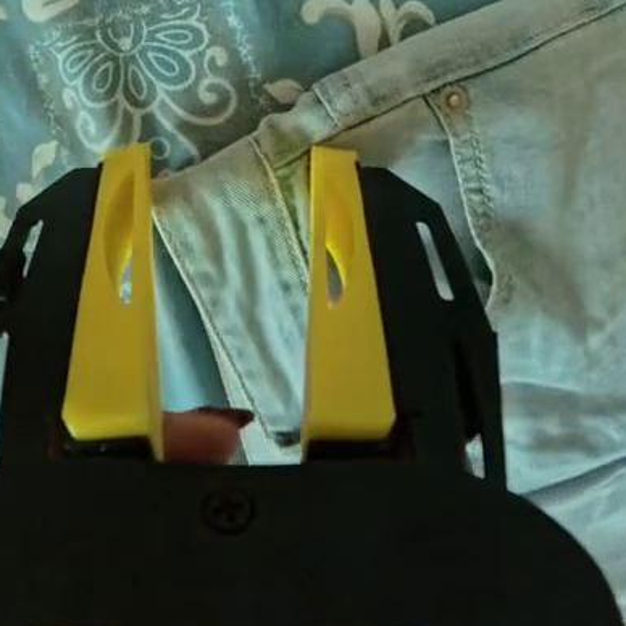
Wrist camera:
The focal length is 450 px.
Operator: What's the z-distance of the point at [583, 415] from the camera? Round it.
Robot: 29 centimeters
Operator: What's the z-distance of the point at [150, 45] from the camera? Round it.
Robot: 20 centimeters
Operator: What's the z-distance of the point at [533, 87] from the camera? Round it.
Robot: 21 centimeters
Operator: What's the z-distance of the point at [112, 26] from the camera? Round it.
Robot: 19 centimeters
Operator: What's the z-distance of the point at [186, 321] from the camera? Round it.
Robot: 26 centimeters
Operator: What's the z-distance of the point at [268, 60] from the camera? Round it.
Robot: 21 centimeters
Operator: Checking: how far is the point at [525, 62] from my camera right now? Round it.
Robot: 21 centimeters
